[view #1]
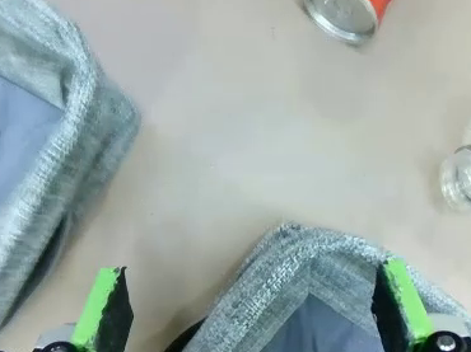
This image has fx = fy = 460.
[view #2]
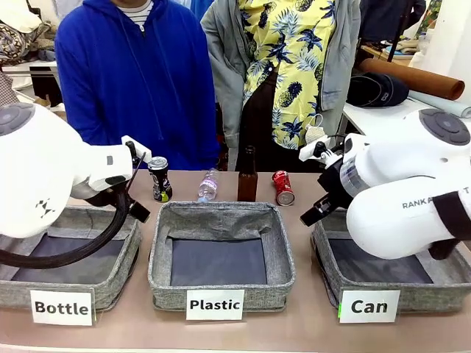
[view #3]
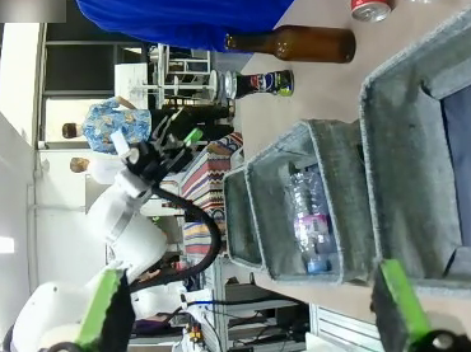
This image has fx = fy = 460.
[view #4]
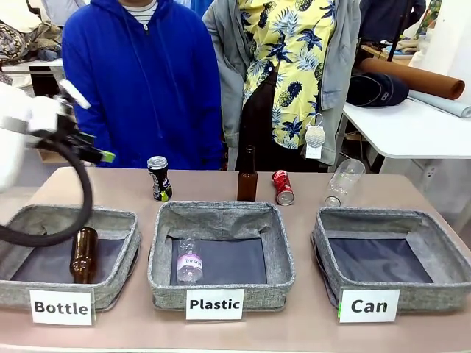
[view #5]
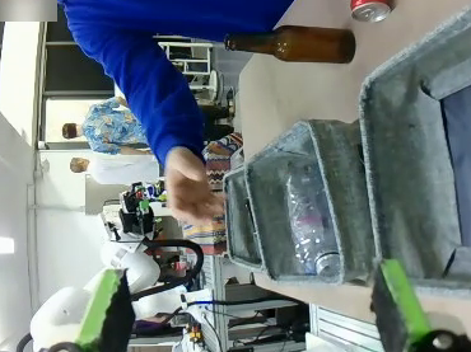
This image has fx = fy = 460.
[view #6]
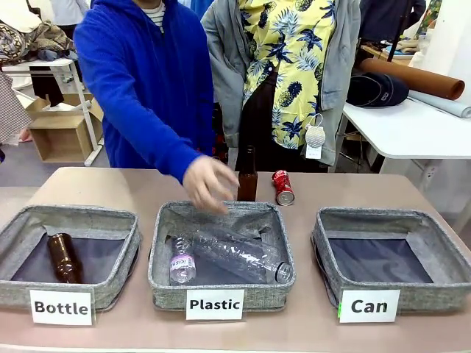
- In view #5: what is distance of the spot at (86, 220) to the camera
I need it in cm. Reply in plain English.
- Estimated at 606.3 centimetres.
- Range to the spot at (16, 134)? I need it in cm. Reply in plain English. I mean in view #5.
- That's 500.3 centimetres.
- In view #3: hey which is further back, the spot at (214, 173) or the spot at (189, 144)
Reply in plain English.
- The spot at (214, 173), I'd say.
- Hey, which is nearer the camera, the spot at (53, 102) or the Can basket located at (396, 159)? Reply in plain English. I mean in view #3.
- The closer one is the Can basket located at (396, 159).
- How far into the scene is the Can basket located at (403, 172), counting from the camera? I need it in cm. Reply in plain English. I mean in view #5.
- Estimated at 47.9 centimetres.
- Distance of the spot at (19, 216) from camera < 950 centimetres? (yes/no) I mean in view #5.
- yes
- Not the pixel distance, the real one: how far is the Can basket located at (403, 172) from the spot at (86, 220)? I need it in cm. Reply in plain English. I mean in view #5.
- Roughly 604.7 centimetres in a straight line.
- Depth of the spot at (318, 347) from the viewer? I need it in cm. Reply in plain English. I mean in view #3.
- It's 106.5 centimetres away.
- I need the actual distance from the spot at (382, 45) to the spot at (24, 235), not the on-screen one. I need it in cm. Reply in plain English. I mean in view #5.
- That's roughly 563.4 centimetres.
